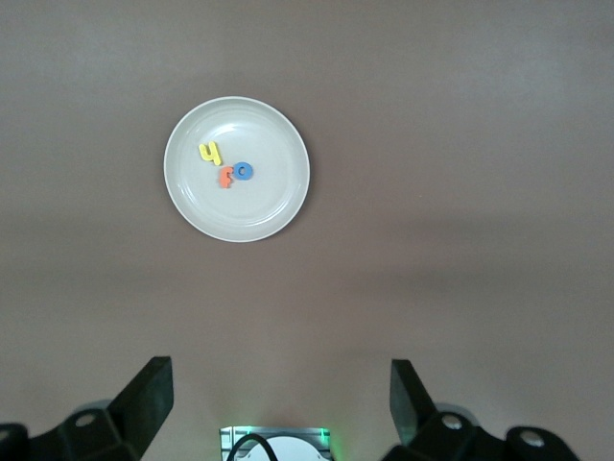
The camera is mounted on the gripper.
**Question:** How far from the point at (473, 192) is the point at (224, 269) in meters? No need to be exact. Leave out the unit.
**Answer:** 0.39

**Question:** Give the depth of the point at (502, 337) relative to the camera. Measure in meters. No need to be exact. Leave out the unit.
**Answer:** 0.62

**Question:** Is the point at (370, 43) further away from the camera than the point at (224, 269)? True or false?
**Answer:** False.

**Question:** Please tell me the depth of the point at (166, 273) as seen from the camera. Measure in meters. No need to be exact. Leave out the unit.
**Answer:** 0.58

**Question:** the depth at the point at (473, 192) in meters? No need to be exact. Leave out the unit.
**Answer:** 0.55

